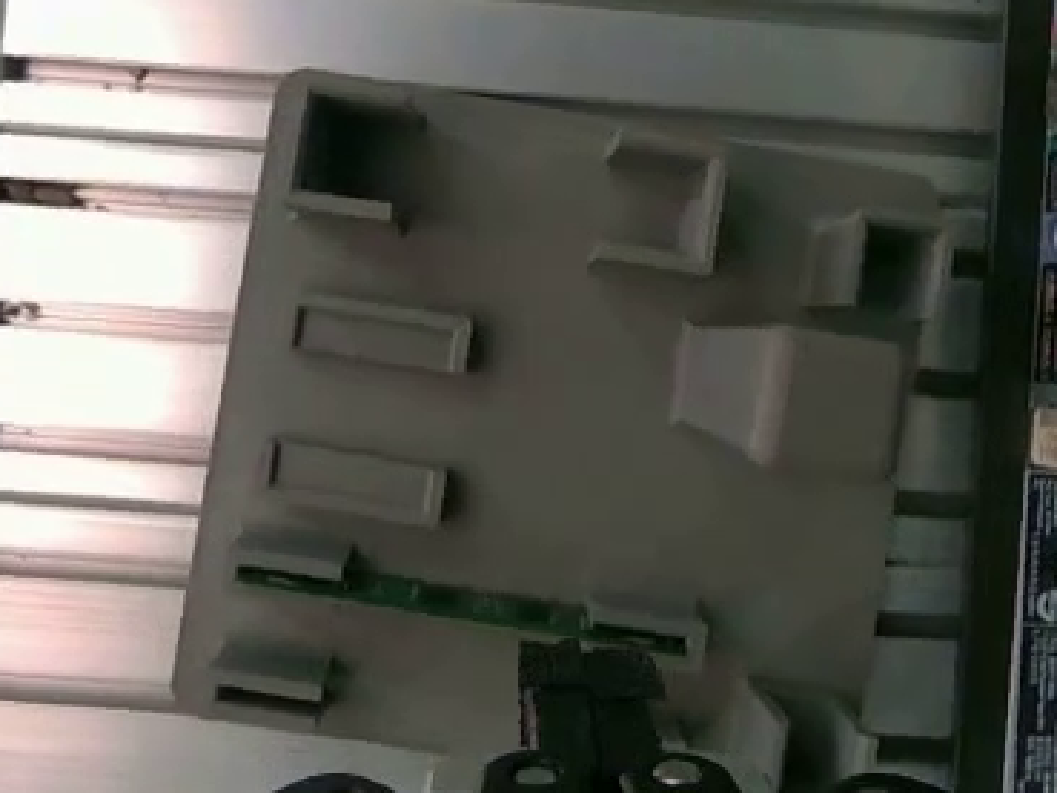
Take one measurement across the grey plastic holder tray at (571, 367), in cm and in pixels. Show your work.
True size ≈ 21.7 cm
Edges: (223, 384), (892, 497)
Size in the image = √((892 - 223)² + (497 - 384)²) = 678 px
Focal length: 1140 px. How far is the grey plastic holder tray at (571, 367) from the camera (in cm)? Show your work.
Depth = focal length · true size / size in the image = 1140 · 21.7 / 678 = 36.5 cm
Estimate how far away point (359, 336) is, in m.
0.35
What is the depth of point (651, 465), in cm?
36.1
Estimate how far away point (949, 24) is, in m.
0.38
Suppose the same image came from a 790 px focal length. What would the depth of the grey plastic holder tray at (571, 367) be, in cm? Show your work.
Depth = focal length · true size / size in the image = 790 · 21.7 / 678 = 25.3 cm
